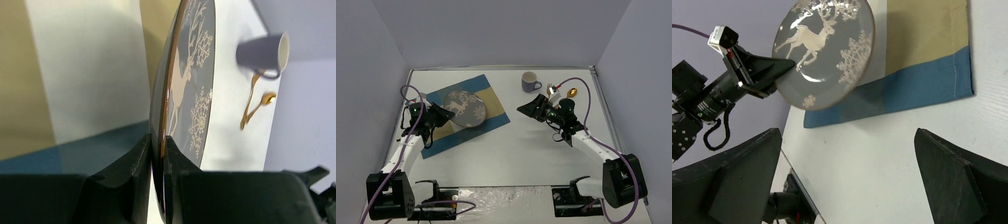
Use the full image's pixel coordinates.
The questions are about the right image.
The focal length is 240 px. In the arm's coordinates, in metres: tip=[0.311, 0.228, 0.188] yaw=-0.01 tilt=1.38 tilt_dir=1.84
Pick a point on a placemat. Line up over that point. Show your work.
Placemat: at (926, 23)
Going straight down, the gripper lands at: (991, 156)
Gap right in the picture ≈ -0.046 m
Gap up in the picture ≈ 0.200 m
Picture right, in the arm's axes = (cos(yaw), sin(yaw)) = (cos(-0.01), sin(-0.01)) = (1.000, -0.010)
Picture up, in the arm's axes = (-sin(yaw), cos(yaw)) = (0.010, 1.000)
Move = gap right · picture right + gap up · picture up = -0.046 · (1.000, -0.010) + 0.200 · (0.010, 1.000) = (-0.044, 0.200) m
Goal = tip + move = (0.311, 0.228) + (-0.044, 0.200) = (0.267, 0.428) m
Distance to move = √((-0.044)² + 0.200²) = 0.205 m
Lined up already (within 0.02 m)? 0.205 ≥ 0.02, so no
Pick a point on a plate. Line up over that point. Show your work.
Plate: at (825, 46)
Going straight down, the gripper lands at: (991, 156)
Gap right in the picture ≈ -0.181 m
Gap up in the picture ≈ 0.196 m
Picture right, in the arm's axes = (cos(yaw), sin(yaw)) = (cos(-0.01), sin(-0.01)) = (1.000, -0.010)
Picture up, in the arm's axes = (-sin(yaw), cos(yaw)) = (0.010, 1.000)
Move = gap right · picture right + gap up · picture up = -0.181 · (1.000, -0.010) + 0.196 · (0.010, 1.000) = (-0.179, 0.198) m
Goal = tip + move = (0.311, 0.228) + (-0.179, 0.198) = (0.132, 0.426) m
Distance to move = √((-0.179)² + 0.198²) = 0.267 m
Lined up already (within 0.02 m)? 0.267 ≥ 0.02, so no
